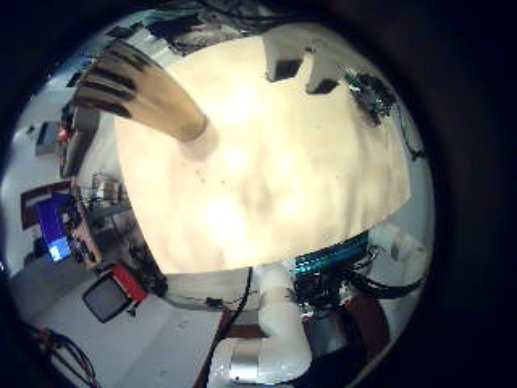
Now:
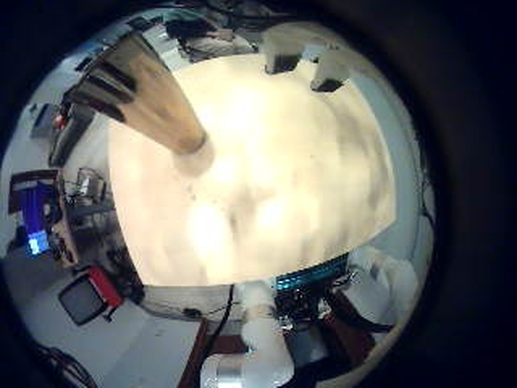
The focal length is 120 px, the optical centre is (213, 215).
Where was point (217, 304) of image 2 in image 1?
[239, 293]
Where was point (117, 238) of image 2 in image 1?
[137, 236]
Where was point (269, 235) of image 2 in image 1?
[283, 212]
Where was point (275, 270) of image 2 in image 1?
[293, 249]
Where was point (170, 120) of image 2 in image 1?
[168, 108]
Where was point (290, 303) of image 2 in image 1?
[309, 289]
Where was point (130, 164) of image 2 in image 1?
[139, 159]
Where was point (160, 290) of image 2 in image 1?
[183, 281]
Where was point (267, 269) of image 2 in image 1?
[285, 248]
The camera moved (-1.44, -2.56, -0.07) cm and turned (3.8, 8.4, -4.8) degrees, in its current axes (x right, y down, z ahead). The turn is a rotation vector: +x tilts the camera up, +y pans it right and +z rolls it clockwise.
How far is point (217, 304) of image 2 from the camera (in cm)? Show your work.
In image 1: (239, 293)
Lens distortion: too large to triangulate
Depth: about 122.4 cm
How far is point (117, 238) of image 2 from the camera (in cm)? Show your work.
In image 1: (137, 236)
Lens distortion: too large to triangulate
Depth: about 130.4 cm
